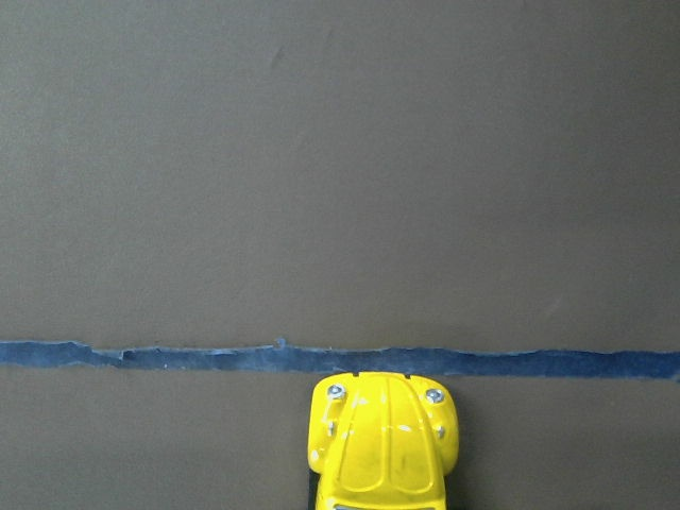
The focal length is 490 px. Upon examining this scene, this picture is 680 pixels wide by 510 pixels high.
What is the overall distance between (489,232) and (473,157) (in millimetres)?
28

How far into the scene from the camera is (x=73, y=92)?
17.7 centimetres

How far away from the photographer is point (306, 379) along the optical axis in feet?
0.57

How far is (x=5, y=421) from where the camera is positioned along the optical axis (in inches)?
6.76

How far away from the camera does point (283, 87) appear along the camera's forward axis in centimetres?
17.9

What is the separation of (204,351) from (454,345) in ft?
0.29

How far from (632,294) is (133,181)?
184 mm

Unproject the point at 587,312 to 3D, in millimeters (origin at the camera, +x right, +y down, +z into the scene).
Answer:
(89, 20, 178)

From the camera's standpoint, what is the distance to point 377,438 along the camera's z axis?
5.81 inches

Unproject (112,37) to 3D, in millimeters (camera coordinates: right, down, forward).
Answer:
(-83, -80, 179)

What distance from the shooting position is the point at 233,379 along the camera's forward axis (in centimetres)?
17.4

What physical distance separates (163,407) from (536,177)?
0.513ft

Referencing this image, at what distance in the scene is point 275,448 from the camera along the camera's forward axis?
6.83 inches

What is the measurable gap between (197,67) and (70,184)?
0.06m

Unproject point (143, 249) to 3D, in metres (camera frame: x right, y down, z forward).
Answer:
(-0.070, -0.003, 0.176)

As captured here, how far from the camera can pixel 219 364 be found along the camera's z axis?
0.572 ft

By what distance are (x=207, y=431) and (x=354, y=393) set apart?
0.06 meters

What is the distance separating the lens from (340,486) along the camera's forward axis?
14.5 centimetres
